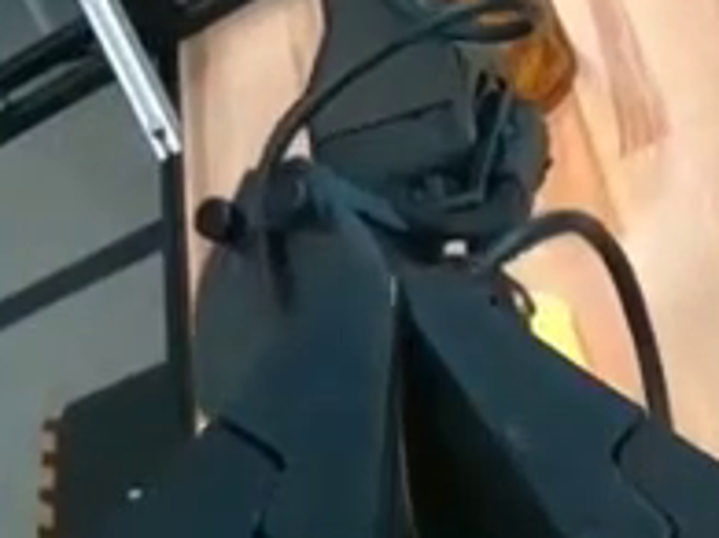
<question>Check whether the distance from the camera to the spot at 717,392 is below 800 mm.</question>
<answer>yes</answer>
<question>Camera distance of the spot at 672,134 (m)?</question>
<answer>0.646</answer>
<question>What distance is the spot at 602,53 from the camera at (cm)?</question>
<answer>69.8</answer>
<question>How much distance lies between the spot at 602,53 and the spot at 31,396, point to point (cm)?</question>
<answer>160.7</answer>
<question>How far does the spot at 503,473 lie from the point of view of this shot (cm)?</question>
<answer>7.7</answer>
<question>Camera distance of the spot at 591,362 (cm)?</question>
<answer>60.8</answer>
